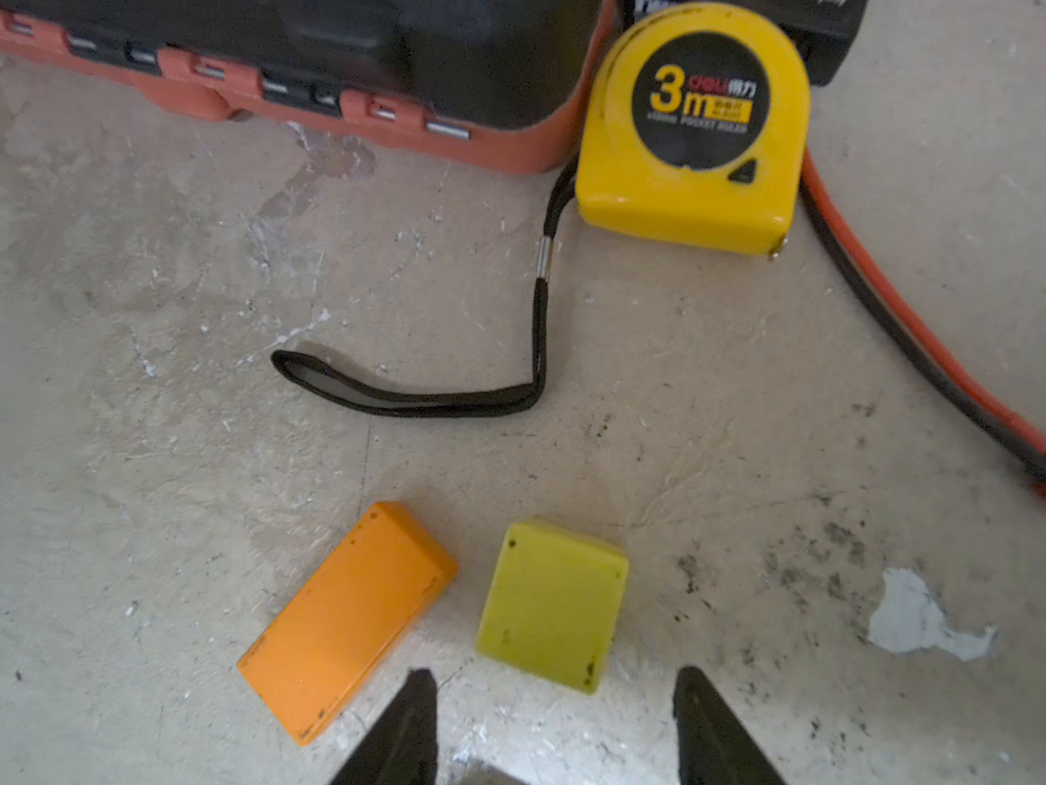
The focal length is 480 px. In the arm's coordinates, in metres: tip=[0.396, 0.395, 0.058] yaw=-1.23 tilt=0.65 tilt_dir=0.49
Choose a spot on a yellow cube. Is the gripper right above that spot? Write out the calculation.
Yellow cube: pixel (551, 609)
Where the gripper would land: (554, 674)
Error right in the image ≈ -0.001 m
Error up in the image ≈ 0.013 m
Image right, in the arm's axes = (cos(yaw), sin(yaw)) = (cos(-1.23), sin(-1.23)) = (0.334, -0.942)
Image up, in the arm's axes = (-sin(yaw), cos(yaw)) = (0.942, 0.334)
Move = error right · image right + error up · image up = -0.001 · (0.334, -0.942) + 0.013 · (0.942, 0.334) = (0.012, 0.005) m
New position = tip + move = (0.396, 0.395) + (0.012, 0.005) = (0.408, 0.400) m
Distance to move = √(0.012² + 0.005²) = 0.013 m
Lined up (within 0.02 m)? 0.013 < 0.02, so yes
